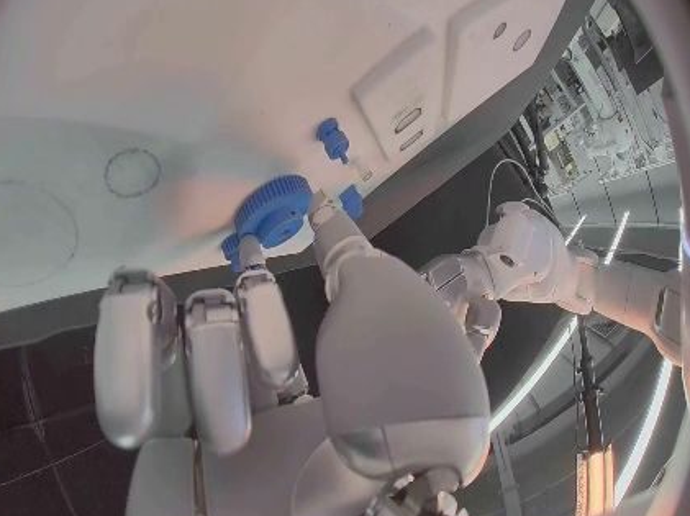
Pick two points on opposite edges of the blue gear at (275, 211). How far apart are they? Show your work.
Actual size ≈ 5.1 cm
Edge pixels: (245, 235), (309, 186)
Size in the image = sqrt((309 - 245)^2 + (235 - 186)^2) = 81 px
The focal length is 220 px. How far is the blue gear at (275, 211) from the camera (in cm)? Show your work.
Depth = focal length * actual size / size in the image = 220 * 5.1 / 81 = 13.9 cm
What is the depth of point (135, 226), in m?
0.091
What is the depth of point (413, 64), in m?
0.092
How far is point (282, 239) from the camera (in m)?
0.171
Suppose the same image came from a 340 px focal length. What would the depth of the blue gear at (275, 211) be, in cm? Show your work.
Depth = focal length * actual size / size in the image = 340 * 5.1 / 81 = 21.4 cm
